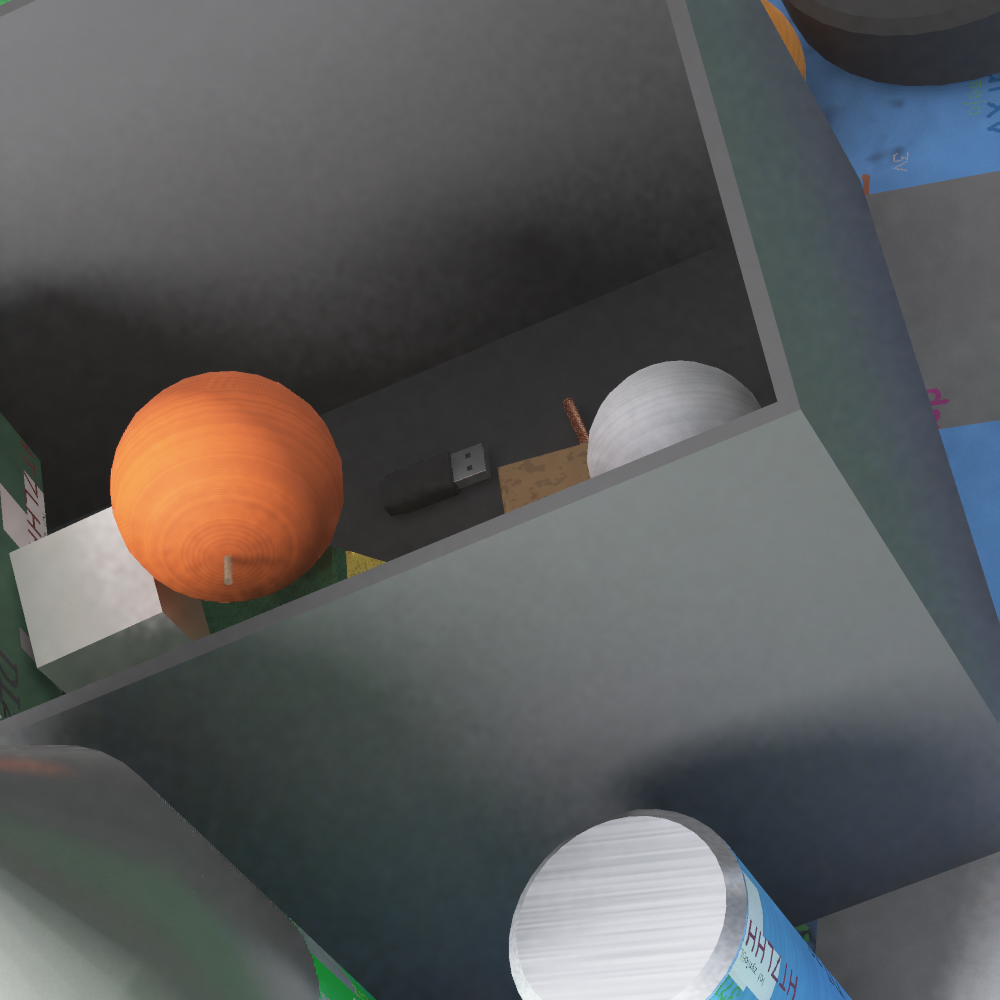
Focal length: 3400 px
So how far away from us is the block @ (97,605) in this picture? approx. 1024 mm
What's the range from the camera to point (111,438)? approx. 1165 mm
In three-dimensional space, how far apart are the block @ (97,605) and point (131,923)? approx. 252 mm
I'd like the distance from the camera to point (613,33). approx. 1055 mm
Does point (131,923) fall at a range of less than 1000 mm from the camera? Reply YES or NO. YES
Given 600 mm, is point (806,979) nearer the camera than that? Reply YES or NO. NO
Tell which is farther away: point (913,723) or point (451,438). point (451,438)
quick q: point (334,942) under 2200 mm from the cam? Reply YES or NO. YES
